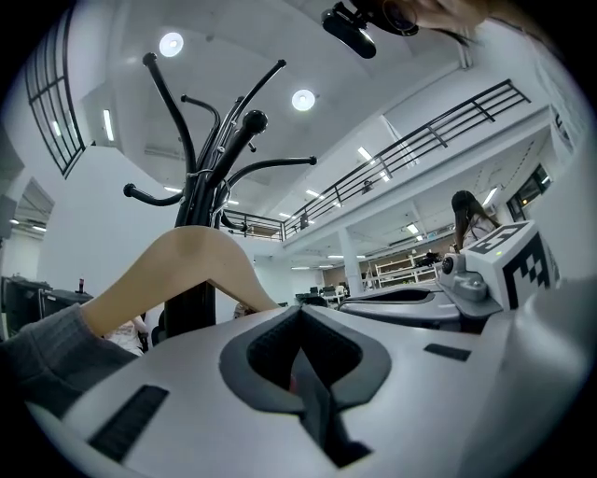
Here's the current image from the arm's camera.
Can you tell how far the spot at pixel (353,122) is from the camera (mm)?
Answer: about 3415 millimeters
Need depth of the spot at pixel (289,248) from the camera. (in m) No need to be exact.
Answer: about 4.91 meters
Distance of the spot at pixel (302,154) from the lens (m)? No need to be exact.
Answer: about 4.55 meters
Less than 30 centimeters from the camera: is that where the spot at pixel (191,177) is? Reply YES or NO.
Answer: YES
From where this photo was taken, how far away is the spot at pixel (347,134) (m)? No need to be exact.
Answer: about 3.79 meters
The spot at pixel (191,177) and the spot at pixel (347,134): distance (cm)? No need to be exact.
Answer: about 516 centimeters
